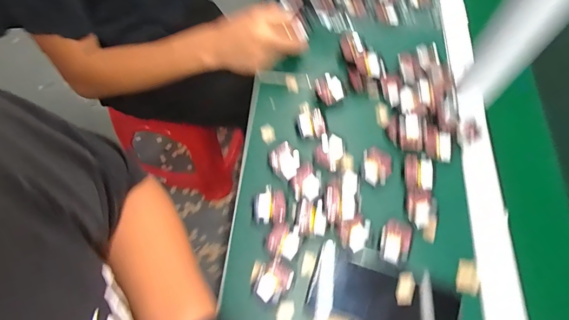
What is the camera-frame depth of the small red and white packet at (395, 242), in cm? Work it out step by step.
Edges: (395, 219), (395, 265)
Actual size across the line of sight ≈ 5.5 cm
Apparent size = 265 − 219 = 46 px
Focal length ≈ 360 px
Distance from the camera = focal length × actual size ÷ apparent size = 360 × 5.5 ÷ 46 = 43.0 cm
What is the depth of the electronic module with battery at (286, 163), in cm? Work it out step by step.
Edges: (271, 150), (295, 175)
Actual size across the line of sight ≈ 4.5 cm
Apparent size = √((295 − 271)² + (175 − 150)²) = 35 px
Distance from the camera = focal length × actual size ÷ apparent size = 360 × 4.5 ÷ 35 = 46.3 cm
